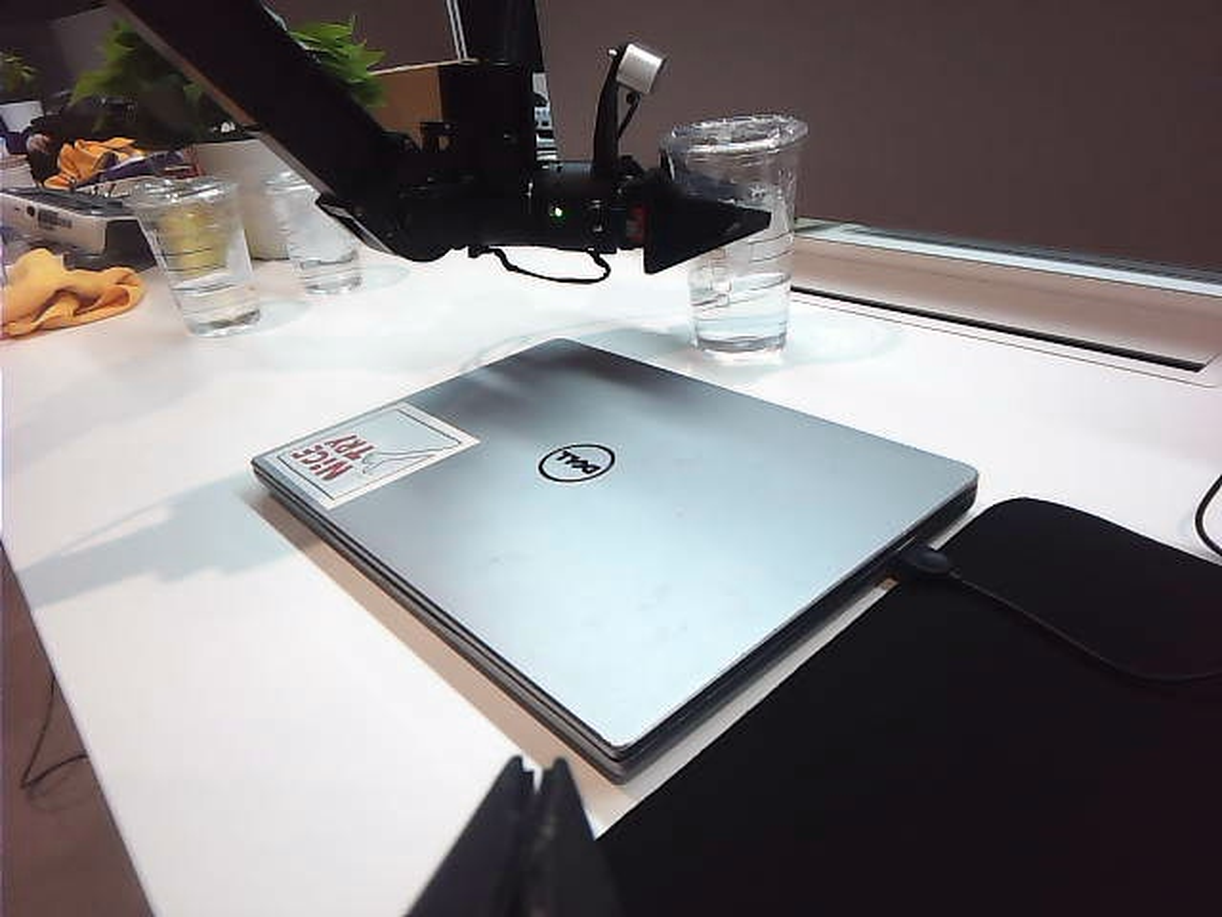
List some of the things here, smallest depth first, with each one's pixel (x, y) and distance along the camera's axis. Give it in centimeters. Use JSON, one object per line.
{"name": "black desk mat", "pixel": [946, 753], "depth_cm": 27.7}
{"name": "silver laptop", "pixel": [619, 543], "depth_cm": 38.0}
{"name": "clear plastic cup", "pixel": [193, 230], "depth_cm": 72.6}
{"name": "orange cloth", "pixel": [41, 293], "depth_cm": 83.4}
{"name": "orange cloth", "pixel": [79, 161], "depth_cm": 130.8}

